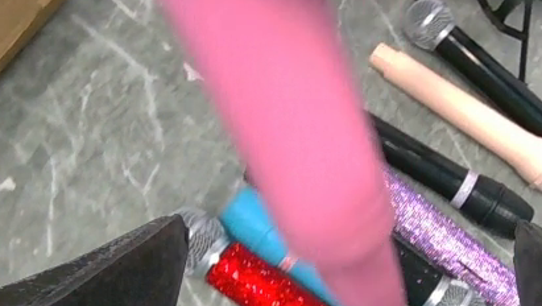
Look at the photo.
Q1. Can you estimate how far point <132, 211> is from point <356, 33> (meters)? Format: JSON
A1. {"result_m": 0.285}

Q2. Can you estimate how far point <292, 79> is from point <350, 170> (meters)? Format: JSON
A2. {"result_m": 0.024}

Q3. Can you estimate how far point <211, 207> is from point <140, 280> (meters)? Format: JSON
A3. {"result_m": 0.375}

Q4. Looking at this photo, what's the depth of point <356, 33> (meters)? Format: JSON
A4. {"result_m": 0.595}

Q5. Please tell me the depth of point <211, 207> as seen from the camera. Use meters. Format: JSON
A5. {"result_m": 0.501}

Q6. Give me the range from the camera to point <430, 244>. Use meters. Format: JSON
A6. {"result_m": 0.466}

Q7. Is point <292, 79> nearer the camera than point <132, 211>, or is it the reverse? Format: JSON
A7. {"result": "point <292, 79>"}

